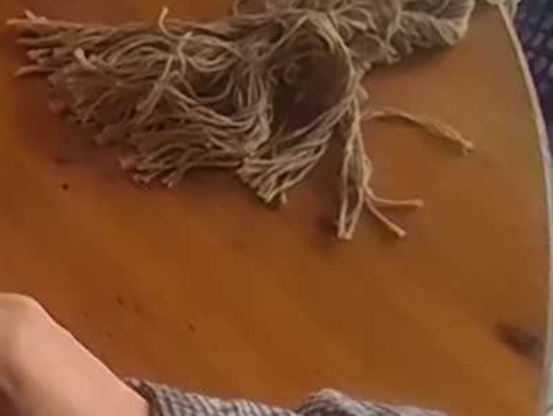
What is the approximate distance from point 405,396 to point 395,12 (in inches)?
10.10

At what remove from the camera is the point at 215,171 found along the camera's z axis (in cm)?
48.5

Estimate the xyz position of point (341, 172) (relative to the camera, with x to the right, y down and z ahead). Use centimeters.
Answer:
(3.7, -2.1, 49.3)

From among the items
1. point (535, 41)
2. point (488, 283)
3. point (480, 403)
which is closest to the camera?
point (480, 403)

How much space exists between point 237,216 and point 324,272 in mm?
59

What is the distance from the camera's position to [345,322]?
0.444 m

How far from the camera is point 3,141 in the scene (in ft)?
1.583

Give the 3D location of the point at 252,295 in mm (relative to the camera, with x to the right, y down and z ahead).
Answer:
(-14, 47, 443)

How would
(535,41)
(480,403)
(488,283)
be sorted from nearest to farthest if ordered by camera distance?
1. (480,403)
2. (488,283)
3. (535,41)

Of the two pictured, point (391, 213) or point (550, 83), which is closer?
point (391, 213)

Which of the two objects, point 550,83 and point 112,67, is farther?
point 550,83

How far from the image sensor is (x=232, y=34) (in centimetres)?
52.0

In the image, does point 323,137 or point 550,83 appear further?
point 550,83

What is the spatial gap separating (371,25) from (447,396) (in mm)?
242

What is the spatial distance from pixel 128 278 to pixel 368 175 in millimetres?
156

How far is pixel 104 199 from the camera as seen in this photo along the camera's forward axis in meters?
0.467

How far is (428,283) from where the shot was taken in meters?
0.465

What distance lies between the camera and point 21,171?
0.470 metres

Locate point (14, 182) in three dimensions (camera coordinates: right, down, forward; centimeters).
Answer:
(-15.4, -1.5, 46.5)

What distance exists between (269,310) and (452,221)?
0.412ft

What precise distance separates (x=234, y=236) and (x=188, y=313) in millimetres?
54

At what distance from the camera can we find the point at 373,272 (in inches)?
18.13

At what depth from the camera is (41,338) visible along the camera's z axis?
23.2 cm
